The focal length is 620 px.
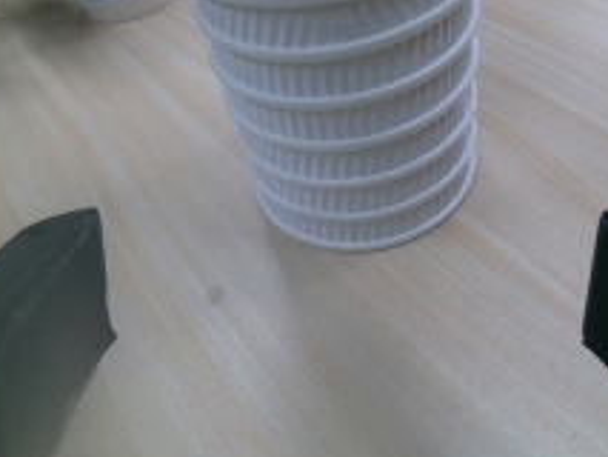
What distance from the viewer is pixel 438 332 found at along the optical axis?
17.8 cm

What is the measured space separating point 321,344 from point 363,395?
20mm

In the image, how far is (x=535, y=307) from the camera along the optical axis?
17.8 centimetres

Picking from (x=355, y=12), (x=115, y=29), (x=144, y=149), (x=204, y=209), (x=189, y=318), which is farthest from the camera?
(x=115, y=29)

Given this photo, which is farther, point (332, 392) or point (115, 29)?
point (115, 29)

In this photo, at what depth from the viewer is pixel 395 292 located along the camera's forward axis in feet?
0.622

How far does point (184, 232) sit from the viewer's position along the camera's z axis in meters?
0.221

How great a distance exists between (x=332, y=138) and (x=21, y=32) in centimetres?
26.1

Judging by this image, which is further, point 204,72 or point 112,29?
point 112,29

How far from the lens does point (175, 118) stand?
265mm

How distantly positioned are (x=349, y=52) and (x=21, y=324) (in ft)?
0.327

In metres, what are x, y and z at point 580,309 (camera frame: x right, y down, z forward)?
(0.077, 0.022, 0.175)

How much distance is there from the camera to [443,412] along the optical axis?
16.4cm

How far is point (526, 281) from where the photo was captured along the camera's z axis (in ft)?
0.603

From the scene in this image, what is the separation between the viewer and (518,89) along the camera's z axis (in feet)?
0.774

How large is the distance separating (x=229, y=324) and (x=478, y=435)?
0.257 ft

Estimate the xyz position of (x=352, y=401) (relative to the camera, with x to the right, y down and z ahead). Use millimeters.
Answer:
(13, 47, 170)

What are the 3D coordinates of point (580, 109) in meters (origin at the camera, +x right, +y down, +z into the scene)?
(0.100, -0.043, 0.223)

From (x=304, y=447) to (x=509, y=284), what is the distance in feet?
0.247

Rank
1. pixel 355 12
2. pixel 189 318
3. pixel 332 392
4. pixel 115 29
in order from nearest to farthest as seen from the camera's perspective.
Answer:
pixel 355 12 < pixel 332 392 < pixel 189 318 < pixel 115 29

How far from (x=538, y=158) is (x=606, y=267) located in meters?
0.127

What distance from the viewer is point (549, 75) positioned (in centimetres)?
23.8

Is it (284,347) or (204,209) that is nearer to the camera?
(284,347)
